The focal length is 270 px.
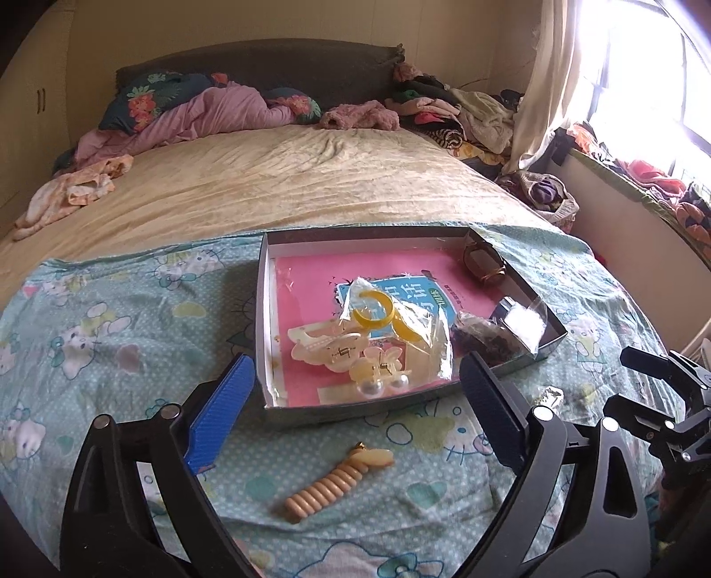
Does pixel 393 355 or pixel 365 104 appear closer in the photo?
pixel 393 355

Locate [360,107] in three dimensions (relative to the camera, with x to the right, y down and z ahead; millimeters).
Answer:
(32, -953, 1269)

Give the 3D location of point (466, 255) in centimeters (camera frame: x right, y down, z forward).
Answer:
(15.7, -3.9, 36.1)

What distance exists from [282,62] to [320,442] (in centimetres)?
197.9

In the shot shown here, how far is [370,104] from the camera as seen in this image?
1.314m

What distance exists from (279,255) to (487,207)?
1.658ft

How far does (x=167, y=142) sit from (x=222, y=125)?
0.290m

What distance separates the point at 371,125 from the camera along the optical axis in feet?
4.090

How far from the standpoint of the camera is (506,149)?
1.406m

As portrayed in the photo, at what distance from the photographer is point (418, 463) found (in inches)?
6.38

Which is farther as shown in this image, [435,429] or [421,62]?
[421,62]

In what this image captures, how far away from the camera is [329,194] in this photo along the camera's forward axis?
20.51 inches

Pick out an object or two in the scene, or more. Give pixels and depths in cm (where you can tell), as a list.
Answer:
- pink quilt [205, 116]: 97.4 cm
- shallow grey box [311, 416]: 16.6 cm
- window [645, 80]
- brown bangle [485, 265]
- beige spiral hair tie [331, 483]

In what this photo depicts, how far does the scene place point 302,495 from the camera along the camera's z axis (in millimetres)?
129

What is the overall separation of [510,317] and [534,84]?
192.3 cm

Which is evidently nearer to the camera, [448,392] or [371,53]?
[448,392]

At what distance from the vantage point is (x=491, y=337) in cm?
22.7

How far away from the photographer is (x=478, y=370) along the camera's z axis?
0.300ft
